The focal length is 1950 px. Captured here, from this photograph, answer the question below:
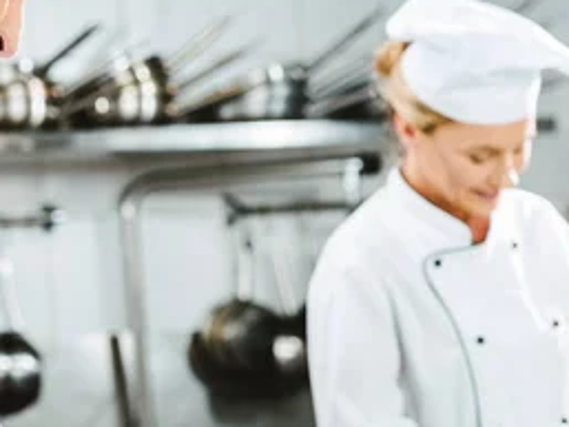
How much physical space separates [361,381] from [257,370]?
173 cm

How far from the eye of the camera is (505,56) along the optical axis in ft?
10.1

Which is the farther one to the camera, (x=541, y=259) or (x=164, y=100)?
(x=164, y=100)

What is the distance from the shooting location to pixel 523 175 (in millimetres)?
5204

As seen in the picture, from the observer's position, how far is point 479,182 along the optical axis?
125 inches

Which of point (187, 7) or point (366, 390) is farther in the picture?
point (187, 7)

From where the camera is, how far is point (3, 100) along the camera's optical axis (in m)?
4.26

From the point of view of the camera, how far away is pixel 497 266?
323 centimetres

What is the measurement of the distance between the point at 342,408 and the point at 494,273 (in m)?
0.43

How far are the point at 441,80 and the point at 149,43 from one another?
1.78 meters

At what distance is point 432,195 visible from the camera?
3.25m

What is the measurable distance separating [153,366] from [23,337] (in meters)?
0.37

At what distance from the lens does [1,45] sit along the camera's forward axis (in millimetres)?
1929

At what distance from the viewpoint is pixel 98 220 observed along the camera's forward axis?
470 cm

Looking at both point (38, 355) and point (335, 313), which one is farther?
point (38, 355)

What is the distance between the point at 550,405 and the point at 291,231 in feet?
5.67

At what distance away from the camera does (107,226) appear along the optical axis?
472cm

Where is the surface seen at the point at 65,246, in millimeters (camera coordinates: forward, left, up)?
(4664, 525, -79)

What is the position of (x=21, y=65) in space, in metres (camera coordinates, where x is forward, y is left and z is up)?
(4.38, 0.59, 0.33)

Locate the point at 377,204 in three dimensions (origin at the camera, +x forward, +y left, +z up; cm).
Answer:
(324, -15, 1)

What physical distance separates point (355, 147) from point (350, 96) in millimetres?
217
